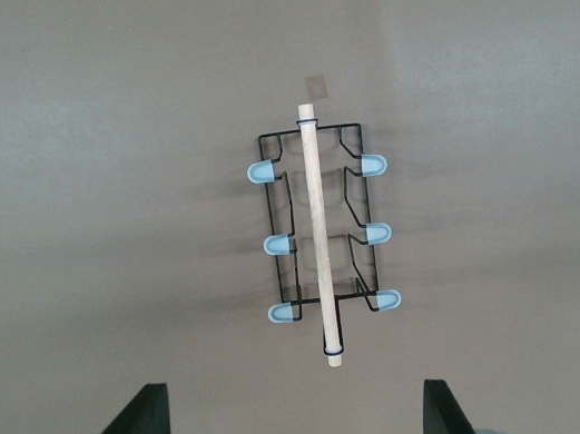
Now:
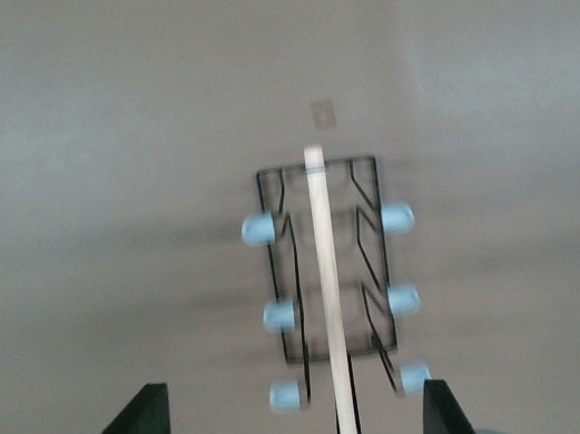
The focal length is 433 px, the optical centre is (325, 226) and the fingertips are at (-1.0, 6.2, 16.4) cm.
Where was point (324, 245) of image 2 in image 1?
[314, 184]
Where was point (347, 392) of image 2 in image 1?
[332, 307]
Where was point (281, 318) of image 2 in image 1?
[278, 245]
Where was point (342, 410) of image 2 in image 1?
[327, 319]
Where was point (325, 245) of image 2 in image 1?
[315, 184]
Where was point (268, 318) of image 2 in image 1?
[267, 246]
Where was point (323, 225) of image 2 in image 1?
[313, 168]
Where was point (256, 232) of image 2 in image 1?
[259, 173]
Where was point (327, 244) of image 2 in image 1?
[317, 183]
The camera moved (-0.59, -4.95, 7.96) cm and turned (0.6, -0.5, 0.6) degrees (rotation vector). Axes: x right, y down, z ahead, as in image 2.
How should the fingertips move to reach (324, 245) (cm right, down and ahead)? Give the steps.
Same point in image 1: (314, 184)
Lens distortion: small
Corrected for the turn = (314, 184) rotated by (-0.6, 0.5, -0.6) degrees = (317, 189)
Shift in y = 189 - 245 = -56 px
Pixels from centre = 189 - 226 = -37 px
Depth = (focal length * move down - pixels from centre * move ahead) / shift = (433 * (-4.95) - (-37) * 7.96) / (-56) = (-2143.35 - (-294.52)) / (-56) = -1848.83 / (-56) = 33.0 cm
Right of the camera = (x - centre x) * depth / focal length = (324 - 325) * 33.0 / 433 = -0.1 cm
Down from the camera = (y - centre y) * depth / focal length = (245 - 226) * 33.0 / 433 = 1.4 cm
From the fingertips = (right, down, depth) - fingertips = (-0.1, 1.4, 33.0) - (-1.0, 6.2, 16.4) = (0.9, -4.8, 16.6) cm
If I closed now, would that point be between the fingertips? no
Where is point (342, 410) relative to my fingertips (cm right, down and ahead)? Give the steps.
Same point in image 1: (327, 319)
Lens distortion: small
Corrected for the turn = (327, 319) rotated by (-0.6, 0.5, -0.6) degrees = (332, 324)
Shift in y = 324 - 410 = -86 px
Pixels from centre = 324 - 226 = 98 px
Depth = (focal length * move down - pixels from centre * move ahead) / shift = (433 * (-4.95) - 98 * 7.96) / (-86) = (-2143.35 - 780.08) / (-86) = -2923.43 / (-86) = 34.0 cm
Right of the camera = (x - centre x) * depth / focal length = (342 - 325) * 34.0 / 433 = 1.3 cm
Down from the camera = (y - centre y) * depth / focal length = (410 - 226) * 34.0 / 433 = 14.4 cm
From the fingertips = (right, down, depth) - fingertips = (1.3, 14.4, 34.0) - (-1.0, 6.2, 16.4) = (2.3, 8.2, 17.6) cm
If I closed now, would that point be between the fingertips? no
